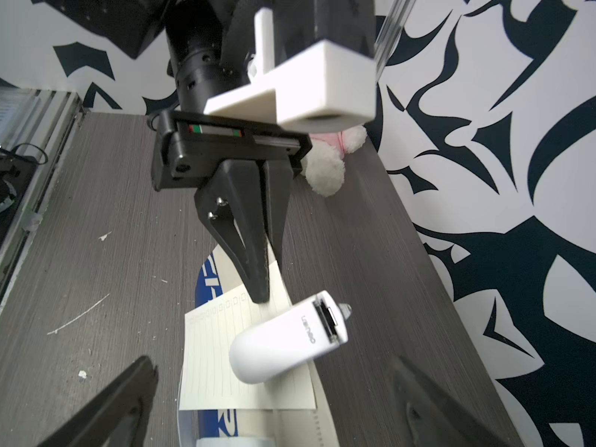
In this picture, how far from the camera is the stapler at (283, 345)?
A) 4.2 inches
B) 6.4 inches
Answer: A
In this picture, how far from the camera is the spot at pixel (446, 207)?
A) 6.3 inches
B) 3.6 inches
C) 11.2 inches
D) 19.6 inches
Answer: D
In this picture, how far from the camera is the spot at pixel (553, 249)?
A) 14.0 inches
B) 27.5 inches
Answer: A
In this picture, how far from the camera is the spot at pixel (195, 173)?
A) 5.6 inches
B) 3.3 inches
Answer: A
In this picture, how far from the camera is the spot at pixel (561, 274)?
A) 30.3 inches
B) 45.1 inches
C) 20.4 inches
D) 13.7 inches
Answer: D
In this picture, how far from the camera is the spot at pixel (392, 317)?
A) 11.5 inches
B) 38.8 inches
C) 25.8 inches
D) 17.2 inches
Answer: D
